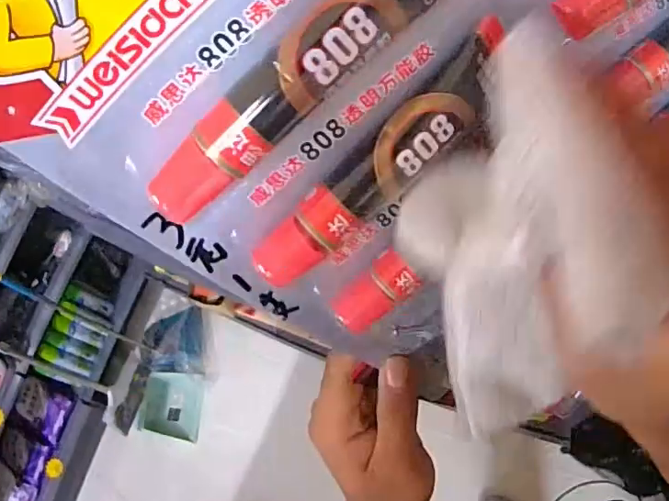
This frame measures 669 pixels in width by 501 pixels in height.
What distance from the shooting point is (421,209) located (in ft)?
0.558

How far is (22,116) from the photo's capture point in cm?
12.7

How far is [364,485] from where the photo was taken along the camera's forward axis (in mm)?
268

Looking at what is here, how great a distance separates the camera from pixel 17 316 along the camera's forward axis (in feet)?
6.936

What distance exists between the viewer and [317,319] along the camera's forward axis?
0.703 ft

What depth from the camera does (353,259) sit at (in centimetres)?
20.6
